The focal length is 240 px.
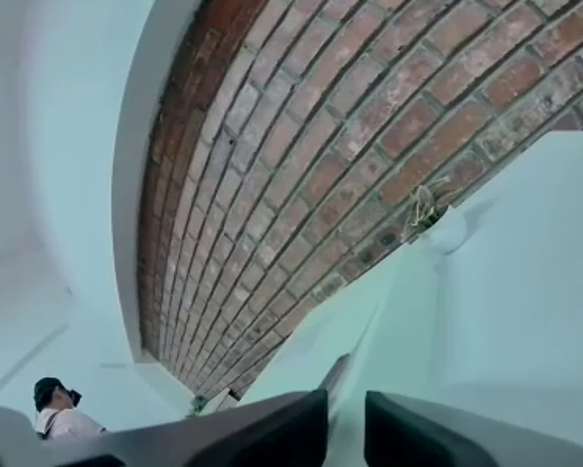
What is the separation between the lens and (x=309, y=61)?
1.321 feet

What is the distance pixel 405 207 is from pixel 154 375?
2.227 m

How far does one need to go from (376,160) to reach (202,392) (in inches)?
74.70

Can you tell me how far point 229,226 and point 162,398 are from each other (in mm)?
1864

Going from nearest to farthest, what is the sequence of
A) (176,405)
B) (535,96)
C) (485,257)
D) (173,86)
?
1. (485,257)
2. (535,96)
3. (173,86)
4. (176,405)

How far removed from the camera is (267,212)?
22.49 inches

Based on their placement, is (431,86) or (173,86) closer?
(431,86)

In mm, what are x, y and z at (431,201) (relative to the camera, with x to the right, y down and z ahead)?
(149, -40, 230)

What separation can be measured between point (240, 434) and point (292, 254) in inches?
20.57

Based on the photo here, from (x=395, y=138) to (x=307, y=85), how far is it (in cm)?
18.9

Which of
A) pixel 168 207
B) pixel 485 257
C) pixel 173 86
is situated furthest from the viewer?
pixel 168 207

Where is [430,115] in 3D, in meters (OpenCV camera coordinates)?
(0.211, -0.202, 0.330)

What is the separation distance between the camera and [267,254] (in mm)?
622

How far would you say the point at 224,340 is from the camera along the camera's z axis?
0.943 meters

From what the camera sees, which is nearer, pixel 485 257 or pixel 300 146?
pixel 485 257

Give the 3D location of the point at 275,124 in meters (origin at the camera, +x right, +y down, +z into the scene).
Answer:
(-0.038, -0.220, 0.482)

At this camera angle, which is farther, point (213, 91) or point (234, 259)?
point (234, 259)

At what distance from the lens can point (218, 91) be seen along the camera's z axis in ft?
1.714

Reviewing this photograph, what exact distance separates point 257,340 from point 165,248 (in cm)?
48.4

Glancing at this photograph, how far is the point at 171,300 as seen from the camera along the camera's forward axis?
1.040 metres

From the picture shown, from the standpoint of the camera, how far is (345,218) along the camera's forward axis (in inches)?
18.60

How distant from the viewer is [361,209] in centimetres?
44.9

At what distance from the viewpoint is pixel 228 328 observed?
882 mm
